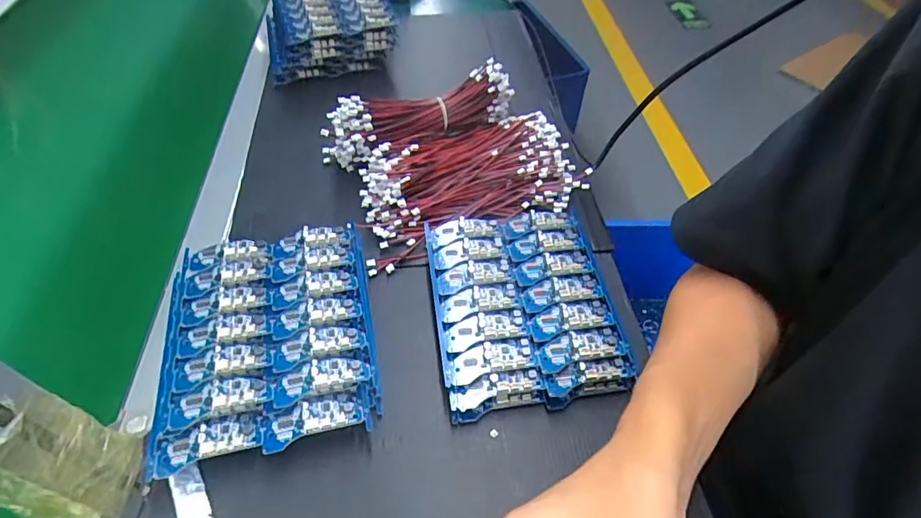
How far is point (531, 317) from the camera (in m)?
0.397
